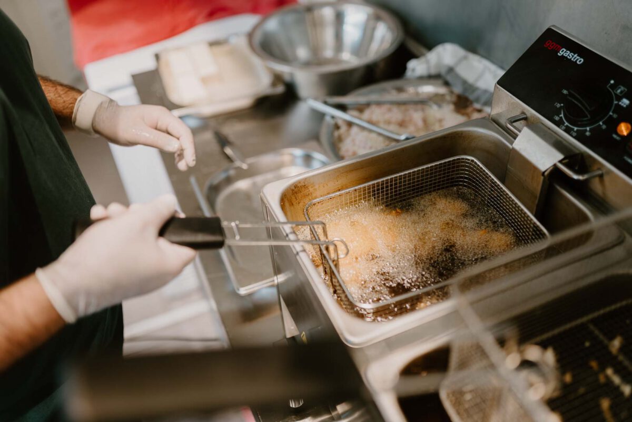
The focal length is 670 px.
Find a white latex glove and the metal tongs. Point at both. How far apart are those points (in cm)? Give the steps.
White latex glove: pixel (115, 259), depth ≈ 64.5 cm
Metal tongs: pixel (356, 121), depth ≈ 103.9 cm
Gap in the image plane ≈ 31.4 cm
Depth gap = 103.9 - 64.5 = 39.4 cm
Total distance = √(gap in the image plane² + depth gap²) = √(31.4² + 39.4²) = 50.4 cm
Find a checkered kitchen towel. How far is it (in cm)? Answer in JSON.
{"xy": [458, 72], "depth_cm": 107.6}
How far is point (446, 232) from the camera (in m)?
0.69
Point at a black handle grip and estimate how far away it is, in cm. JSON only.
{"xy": [181, 231], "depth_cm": 62.6}
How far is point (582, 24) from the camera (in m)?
0.86
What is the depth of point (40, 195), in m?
0.76
